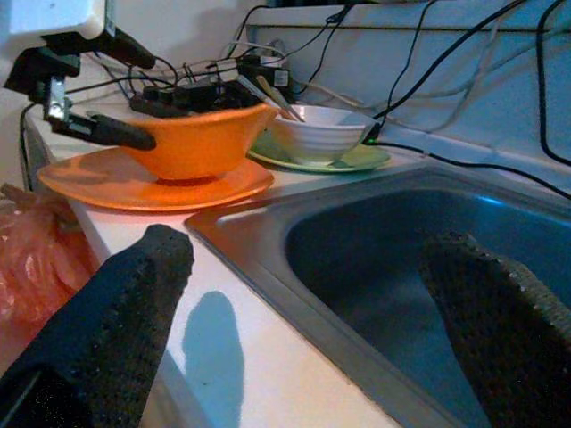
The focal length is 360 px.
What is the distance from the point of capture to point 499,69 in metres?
0.48

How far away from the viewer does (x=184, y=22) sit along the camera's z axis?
84.9cm

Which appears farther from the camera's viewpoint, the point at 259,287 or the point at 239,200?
the point at 239,200

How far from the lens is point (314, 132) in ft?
1.43

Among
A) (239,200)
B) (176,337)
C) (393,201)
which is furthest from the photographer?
(393,201)

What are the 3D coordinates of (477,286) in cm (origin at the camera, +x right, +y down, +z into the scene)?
(4.3, 1.7, 7.8)

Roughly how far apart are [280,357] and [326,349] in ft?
0.08

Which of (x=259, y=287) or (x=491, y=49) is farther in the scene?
(x=491, y=49)

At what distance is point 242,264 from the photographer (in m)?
0.27

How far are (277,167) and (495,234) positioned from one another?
0.954 ft

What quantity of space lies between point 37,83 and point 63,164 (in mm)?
160

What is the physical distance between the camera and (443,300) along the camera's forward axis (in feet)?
0.30

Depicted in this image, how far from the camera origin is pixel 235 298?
9.04 inches

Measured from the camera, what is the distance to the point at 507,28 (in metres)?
0.47

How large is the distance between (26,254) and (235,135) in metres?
0.32

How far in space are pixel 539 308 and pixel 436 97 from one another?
1.887ft

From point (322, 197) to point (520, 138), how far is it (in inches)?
12.23

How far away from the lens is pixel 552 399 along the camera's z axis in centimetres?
6.1

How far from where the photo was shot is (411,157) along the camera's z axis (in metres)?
0.58

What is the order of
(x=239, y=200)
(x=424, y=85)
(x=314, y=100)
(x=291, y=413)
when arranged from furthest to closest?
1. (x=314, y=100)
2. (x=424, y=85)
3. (x=239, y=200)
4. (x=291, y=413)

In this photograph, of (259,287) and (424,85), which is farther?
(424,85)

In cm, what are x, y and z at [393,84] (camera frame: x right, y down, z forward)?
(18.8, -21.7, 62.1)

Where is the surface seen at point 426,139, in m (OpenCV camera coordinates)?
(0.236, -0.116, 0.597)
